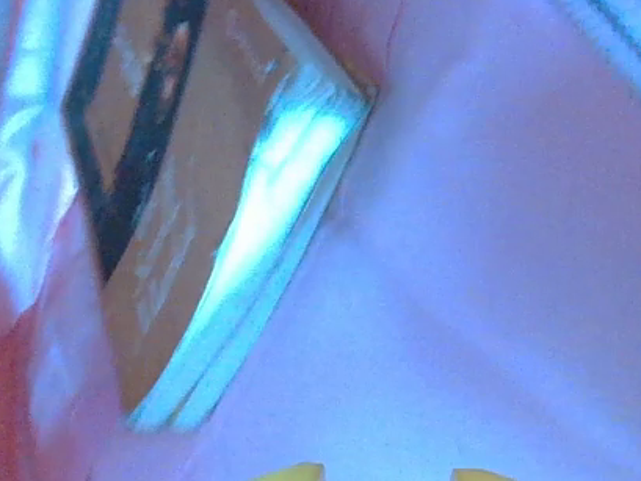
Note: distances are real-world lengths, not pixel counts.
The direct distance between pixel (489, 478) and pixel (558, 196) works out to 84 millimeters.
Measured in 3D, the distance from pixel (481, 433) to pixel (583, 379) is 31 millimeters.
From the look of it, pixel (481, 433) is 153 millimeters from the camera.
